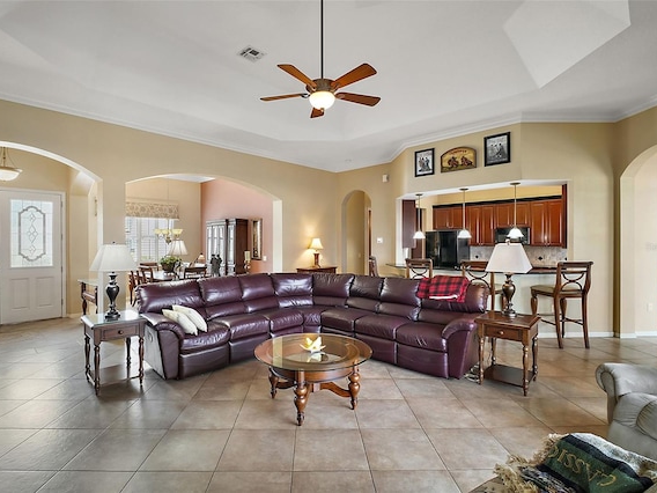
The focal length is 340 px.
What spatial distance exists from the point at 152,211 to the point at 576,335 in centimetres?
993

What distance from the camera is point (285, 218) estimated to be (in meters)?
7.33

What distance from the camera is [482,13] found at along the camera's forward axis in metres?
3.48

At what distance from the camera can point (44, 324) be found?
5667 millimetres

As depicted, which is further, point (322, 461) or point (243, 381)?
point (243, 381)

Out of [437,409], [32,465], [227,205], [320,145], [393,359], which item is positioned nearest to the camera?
[32,465]

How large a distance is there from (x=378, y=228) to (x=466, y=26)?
449cm

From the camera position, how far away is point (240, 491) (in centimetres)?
194

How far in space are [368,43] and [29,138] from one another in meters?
4.37

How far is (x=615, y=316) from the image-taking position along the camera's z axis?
526cm

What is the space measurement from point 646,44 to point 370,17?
2.65 meters

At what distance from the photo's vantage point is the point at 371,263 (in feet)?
21.9

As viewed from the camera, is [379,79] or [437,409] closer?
[437,409]

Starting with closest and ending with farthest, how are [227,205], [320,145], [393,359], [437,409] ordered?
[437,409] → [393,359] → [320,145] → [227,205]

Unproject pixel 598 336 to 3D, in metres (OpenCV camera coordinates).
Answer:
(4.08, 1.36, 5.26)

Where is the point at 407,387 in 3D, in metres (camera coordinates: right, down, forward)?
(0.79, 1.41, 3.41)

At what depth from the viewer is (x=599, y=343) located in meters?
4.93

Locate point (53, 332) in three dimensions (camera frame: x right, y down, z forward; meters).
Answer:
(-4.35, 1.36, 5.18)

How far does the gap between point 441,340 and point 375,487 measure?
1.90 m

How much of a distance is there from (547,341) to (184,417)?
16.2ft

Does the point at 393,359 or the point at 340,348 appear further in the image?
the point at 393,359

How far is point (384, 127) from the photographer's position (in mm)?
5594

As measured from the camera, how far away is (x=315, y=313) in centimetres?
472
